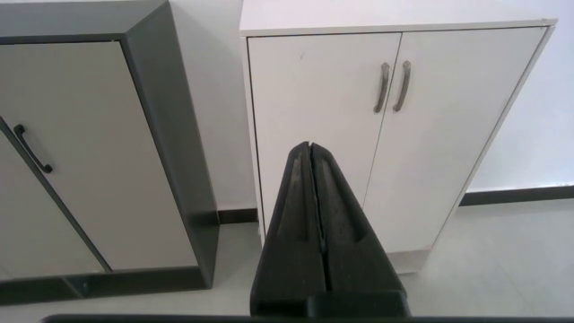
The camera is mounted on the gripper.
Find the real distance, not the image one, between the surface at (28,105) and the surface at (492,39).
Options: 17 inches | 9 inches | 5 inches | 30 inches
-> 30 inches
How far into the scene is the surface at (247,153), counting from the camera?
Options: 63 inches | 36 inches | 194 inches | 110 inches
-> 36 inches
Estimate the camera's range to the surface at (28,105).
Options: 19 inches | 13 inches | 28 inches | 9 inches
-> 19 inches
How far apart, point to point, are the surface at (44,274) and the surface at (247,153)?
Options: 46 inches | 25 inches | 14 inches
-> 25 inches
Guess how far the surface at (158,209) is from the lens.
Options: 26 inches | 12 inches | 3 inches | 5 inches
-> 26 inches
